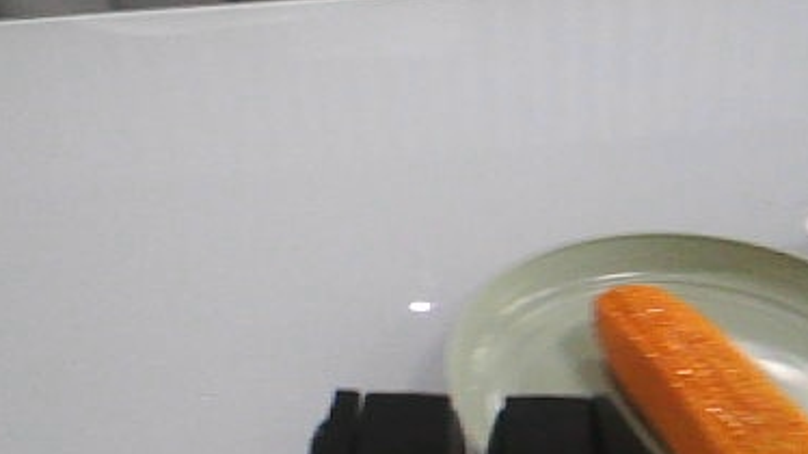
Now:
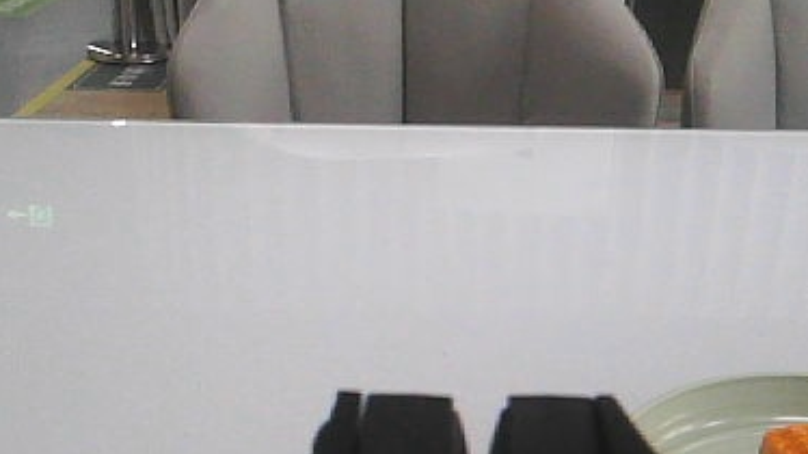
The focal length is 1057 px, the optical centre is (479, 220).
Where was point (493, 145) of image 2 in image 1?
[319, 19]
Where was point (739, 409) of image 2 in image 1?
[573, 273]
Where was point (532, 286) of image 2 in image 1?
[372, 168]
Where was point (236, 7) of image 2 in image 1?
out of view
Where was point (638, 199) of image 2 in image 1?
[468, 64]
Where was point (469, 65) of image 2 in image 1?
out of view
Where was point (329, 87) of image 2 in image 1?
out of view
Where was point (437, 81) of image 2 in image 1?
out of view
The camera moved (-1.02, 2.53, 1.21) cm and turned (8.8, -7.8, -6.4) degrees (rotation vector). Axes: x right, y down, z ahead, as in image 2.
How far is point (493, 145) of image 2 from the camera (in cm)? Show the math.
Match in image 1: (319, 19)
Lens distortion: small
Without the rotation = (319, 19) rotated by (-8.8, 7.8, 6.4) degrees = (479, 177)
Disparity in y = 177 - 145 = 32 px
Pixels from centre = 177 - 220 = -43 px
Depth = (focal length * move down - pixels from centre * move ahead) / disparity = (1057 * 2.53 - (-43) * 1.21) / 32 = (2674.21 - (-52.03)) / 32 = 2726.24 / 32 = 85.2 cm
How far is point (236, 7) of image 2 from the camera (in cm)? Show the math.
Match in image 1: out of view, so can't triangulate
Estimated depth ~ 103.9 cm
